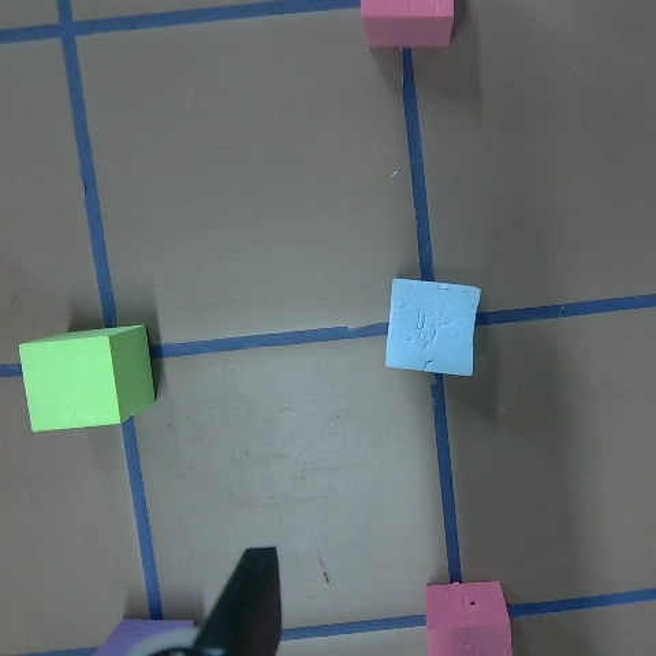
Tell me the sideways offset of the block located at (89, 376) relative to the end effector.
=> Close to 23.2cm left.
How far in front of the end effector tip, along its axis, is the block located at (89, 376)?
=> Approximately 25.8cm.
